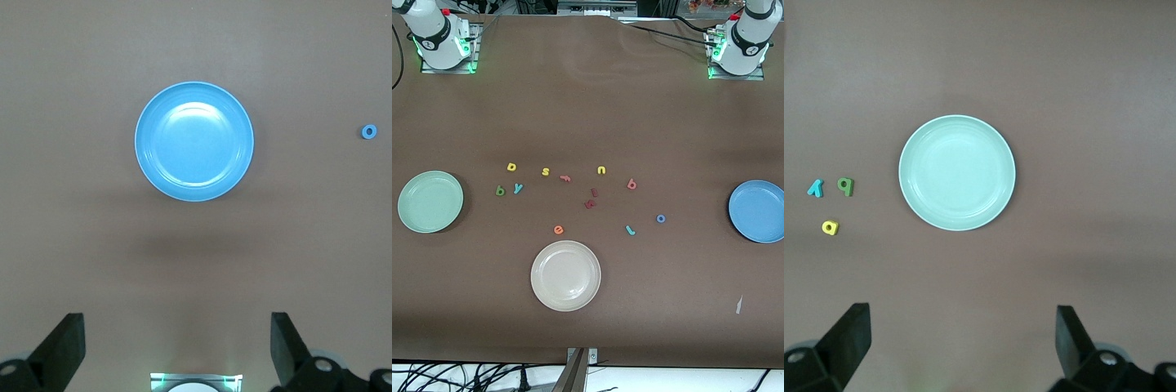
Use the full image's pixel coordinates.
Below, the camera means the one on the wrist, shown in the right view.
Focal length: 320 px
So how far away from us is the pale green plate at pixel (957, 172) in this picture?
558 mm.
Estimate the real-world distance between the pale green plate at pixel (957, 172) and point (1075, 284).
304 mm.
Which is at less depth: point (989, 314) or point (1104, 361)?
Point (1104, 361).
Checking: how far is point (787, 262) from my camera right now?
612 mm.
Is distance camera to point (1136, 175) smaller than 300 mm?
No.
